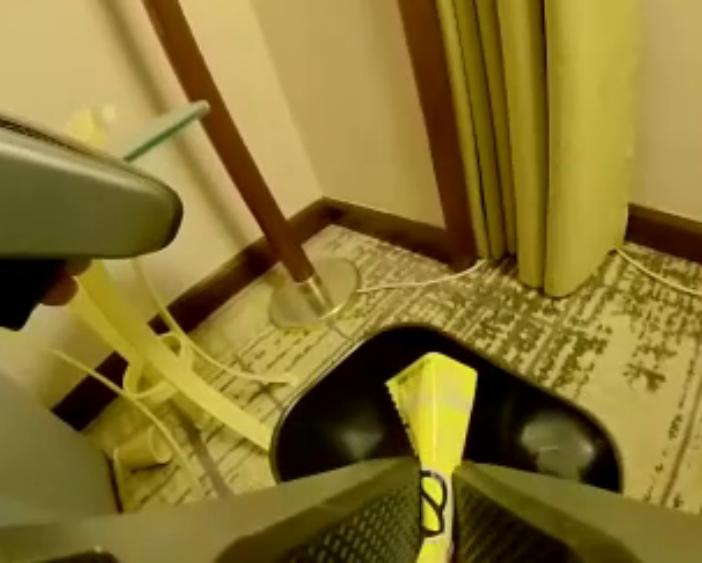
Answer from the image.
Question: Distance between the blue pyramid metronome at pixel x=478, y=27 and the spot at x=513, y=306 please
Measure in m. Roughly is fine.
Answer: Blue pyramid metronome not found.

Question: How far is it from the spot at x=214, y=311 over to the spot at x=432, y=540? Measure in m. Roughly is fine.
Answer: ~1.13m.

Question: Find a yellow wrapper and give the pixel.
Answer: x=434, y=406

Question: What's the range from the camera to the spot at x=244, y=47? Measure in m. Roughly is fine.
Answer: ~0.91m.

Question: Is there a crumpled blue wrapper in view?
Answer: No.

